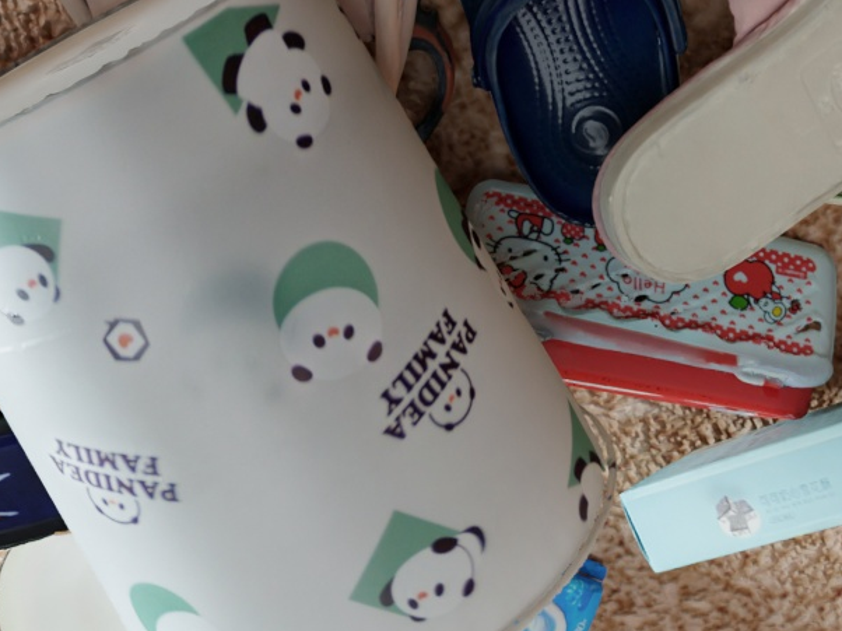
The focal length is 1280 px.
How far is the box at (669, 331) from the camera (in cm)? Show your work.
Endpoints: (470, 223), (835, 298)
Actual size ≈ 19.7 cm
Size in the image = sqrt((835 - 470)^2 + (298 - 223)^2) = 373 px
Distance = focal length * actual size / size in the image = 1280 * 19.7 / 373 = 67.6 cm
